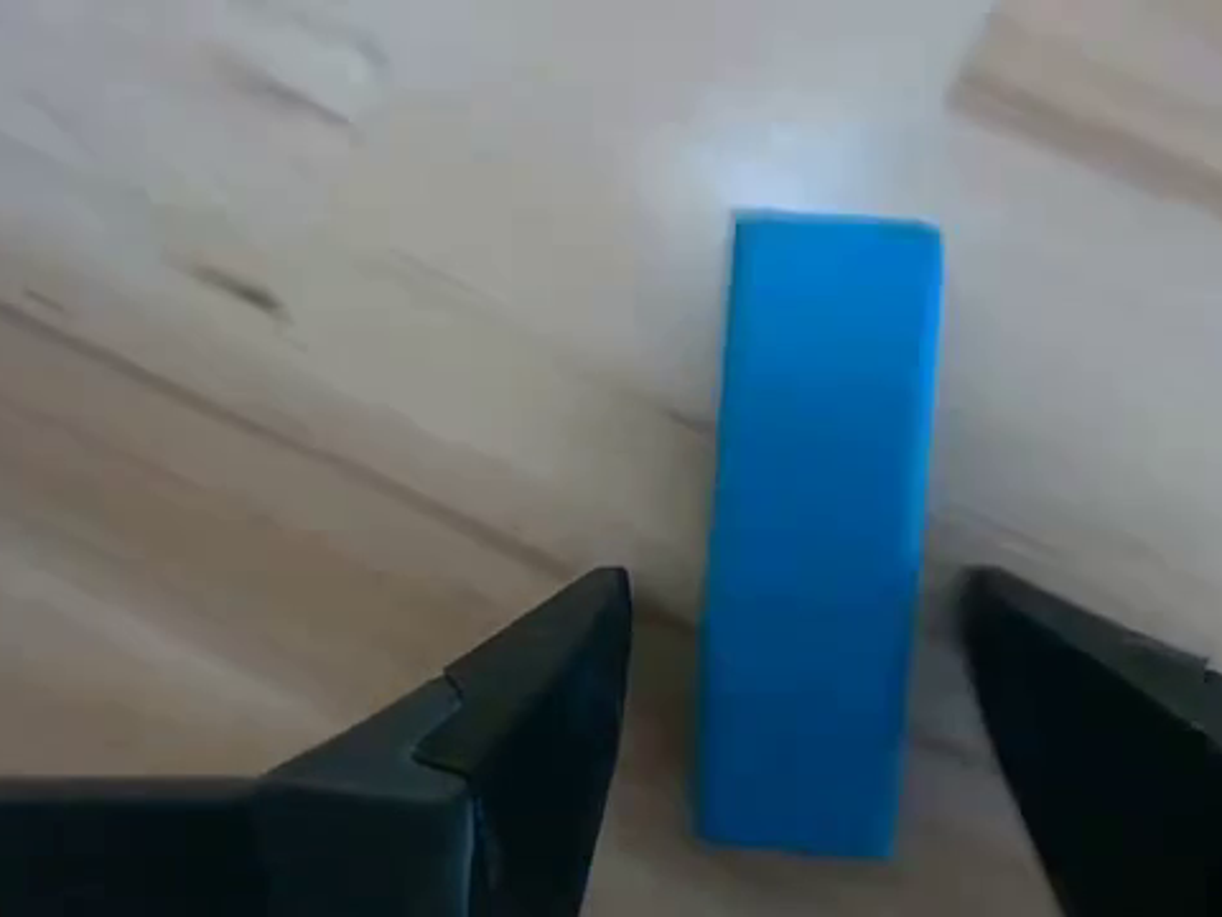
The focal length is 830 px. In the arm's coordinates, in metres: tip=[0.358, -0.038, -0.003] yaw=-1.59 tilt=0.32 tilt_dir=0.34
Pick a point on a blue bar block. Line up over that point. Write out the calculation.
Blue bar block: pixel (818, 513)
Where the gripper would land: (805, 603)
Gap right in the image ≈ 0.002 m
Gap up in the image ≈ 0.013 m
Image right, in the arm's axes = (cos(yaw), sin(yaw)) = (cos(-1.59), sin(-1.59)) = (-0.019, -1.000)
Image up, in the arm's axes = (-sin(yaw), cos(yaw)) = (1.000, -0.019)
Move = gap right × image right + gap up × image up = 0.002 × (-0.019, -1.000) + 0.013 × (1.000, -0.019) = (0.013, -0.002) m
Goal = tip + move = (0.358, -0.038) + (0.013, -0.002) = (0.371, -0.040) m
Length of the move = √(0.013² + (-0.002)²) = 0.013 m
Lined up before the move (within 0.02 m)? 0.013 < 0.02, so yes
